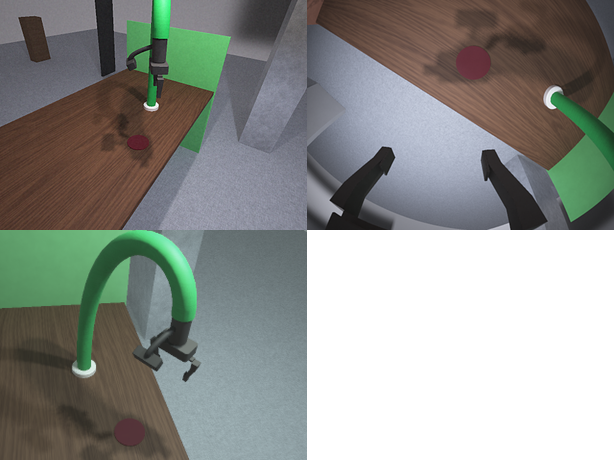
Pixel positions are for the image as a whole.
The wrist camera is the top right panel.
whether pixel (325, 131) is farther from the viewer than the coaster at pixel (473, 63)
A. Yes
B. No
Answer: A.
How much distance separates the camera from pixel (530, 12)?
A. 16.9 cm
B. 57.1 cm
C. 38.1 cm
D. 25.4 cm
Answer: D.
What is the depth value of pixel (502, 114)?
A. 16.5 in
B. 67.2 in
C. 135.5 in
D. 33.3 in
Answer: A.
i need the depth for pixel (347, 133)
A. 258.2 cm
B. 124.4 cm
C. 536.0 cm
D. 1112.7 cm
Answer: B.
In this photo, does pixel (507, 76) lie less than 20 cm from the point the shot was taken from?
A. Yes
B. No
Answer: B.
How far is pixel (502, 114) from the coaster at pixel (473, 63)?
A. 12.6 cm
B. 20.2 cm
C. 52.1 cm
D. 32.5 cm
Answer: B.
